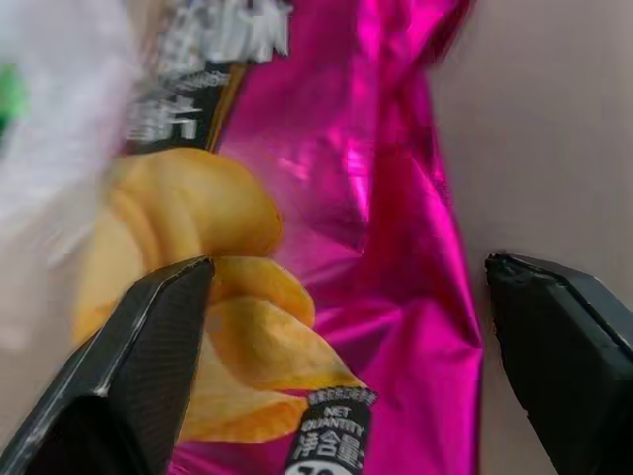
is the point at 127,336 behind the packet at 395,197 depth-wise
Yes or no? No
